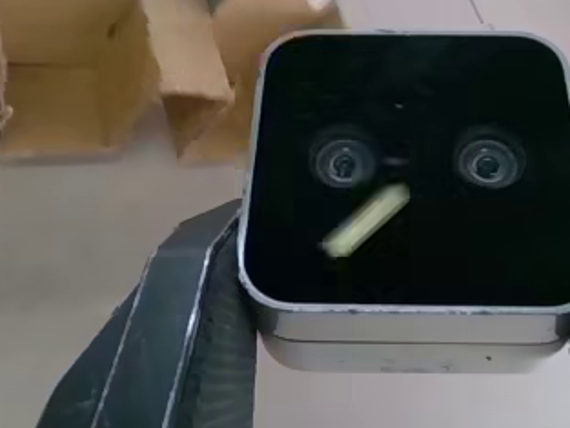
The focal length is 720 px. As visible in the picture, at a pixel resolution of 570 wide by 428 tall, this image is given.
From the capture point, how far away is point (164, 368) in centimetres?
6.5

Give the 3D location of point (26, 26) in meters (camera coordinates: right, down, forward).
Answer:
(-0.050, -0.037, 0.141)

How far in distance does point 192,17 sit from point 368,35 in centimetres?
6.9

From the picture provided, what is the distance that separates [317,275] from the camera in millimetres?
83

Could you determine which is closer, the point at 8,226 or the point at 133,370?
the point at 133,370

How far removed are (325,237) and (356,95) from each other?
21 mm

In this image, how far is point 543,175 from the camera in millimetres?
87

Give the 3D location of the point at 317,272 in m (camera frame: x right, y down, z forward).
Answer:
(0.004, 0.007, 0.084)

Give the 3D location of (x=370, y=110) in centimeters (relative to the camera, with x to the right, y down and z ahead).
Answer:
(1.1, -1.4, 9.4)

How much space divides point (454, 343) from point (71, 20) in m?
0.101

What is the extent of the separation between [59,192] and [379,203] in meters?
0.096

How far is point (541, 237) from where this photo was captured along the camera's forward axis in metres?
0.083

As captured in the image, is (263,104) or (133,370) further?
(263,104)

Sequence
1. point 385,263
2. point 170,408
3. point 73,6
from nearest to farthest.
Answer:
point 170,408
point 385,263
point 73,6

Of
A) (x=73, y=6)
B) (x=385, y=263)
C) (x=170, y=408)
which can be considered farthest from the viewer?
(x=73, y=6)

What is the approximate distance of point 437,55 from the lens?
9.7 centimetres

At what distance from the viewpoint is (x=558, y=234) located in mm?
83

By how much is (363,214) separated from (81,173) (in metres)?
0.097

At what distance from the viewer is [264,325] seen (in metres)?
0.087

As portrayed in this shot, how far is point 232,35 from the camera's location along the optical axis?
0.163 metres

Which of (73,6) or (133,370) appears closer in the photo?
(133,370)

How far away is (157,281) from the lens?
0.250 feet

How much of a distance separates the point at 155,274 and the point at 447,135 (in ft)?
0.134
